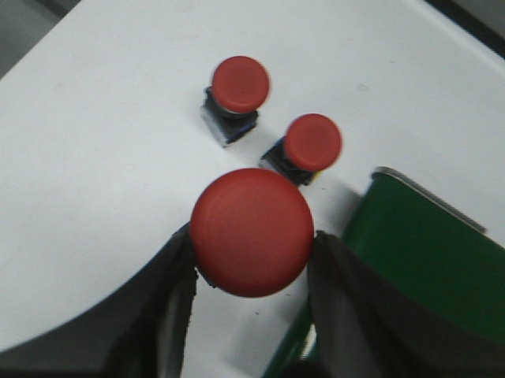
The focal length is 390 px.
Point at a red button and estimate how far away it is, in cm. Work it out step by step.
Position in the image: (251, 226)
Edge pixels: (236, 171), (269, 293)
Size in the image = sqrt((269 - 236)**2 + (293 - 171)**2) = 126 px
True size ~ 4.0 cm
Depth = focal length * true size / size in the image = 390 * 4.0 / 126 = 12.4 cm
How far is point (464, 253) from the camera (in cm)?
24.9
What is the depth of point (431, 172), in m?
0.338
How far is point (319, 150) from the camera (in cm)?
24.3
